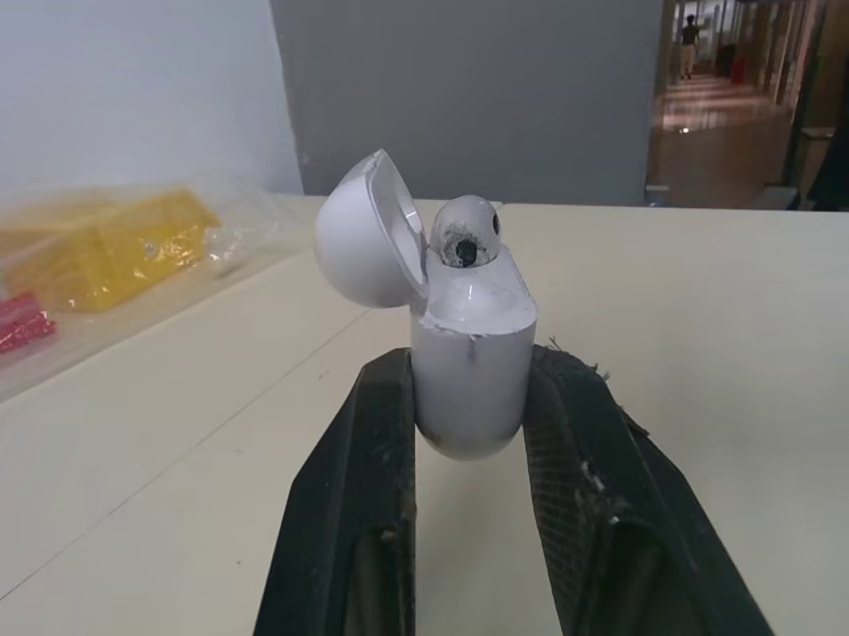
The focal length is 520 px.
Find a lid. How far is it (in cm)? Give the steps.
Location: (365, 245)
Endpoints: (344, 178), (396, 307)
Size in pixels = √((396 − 344)² + (307 − 178)²) = 139 px
Physical size ≈ 2.1 cm
Distance from the camera = focal length × physical size ÷ size in pixels = 520 × 2.1 ÷ 139 = 7.9 cm
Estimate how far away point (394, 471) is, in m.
0.06
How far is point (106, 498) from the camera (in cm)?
25.1
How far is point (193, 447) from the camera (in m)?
0.28
